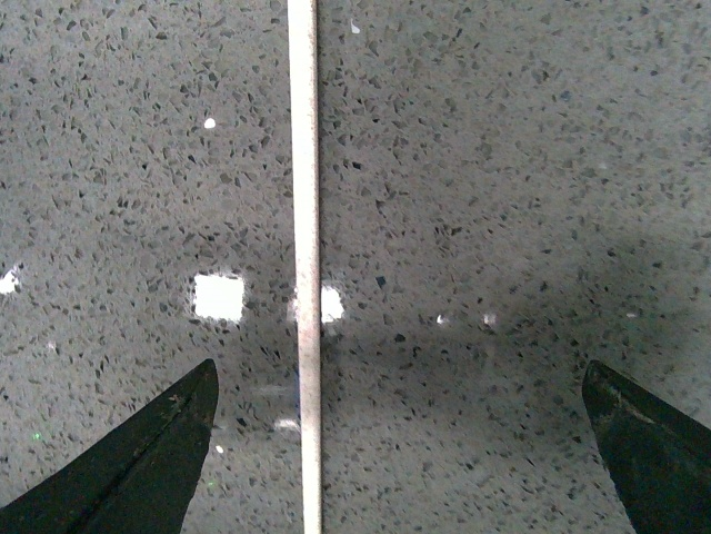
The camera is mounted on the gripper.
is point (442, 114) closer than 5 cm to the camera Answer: No.
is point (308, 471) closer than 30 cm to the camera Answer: Yes.
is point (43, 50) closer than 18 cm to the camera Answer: Yes.
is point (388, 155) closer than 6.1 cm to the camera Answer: No.
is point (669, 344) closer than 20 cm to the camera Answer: Yes.
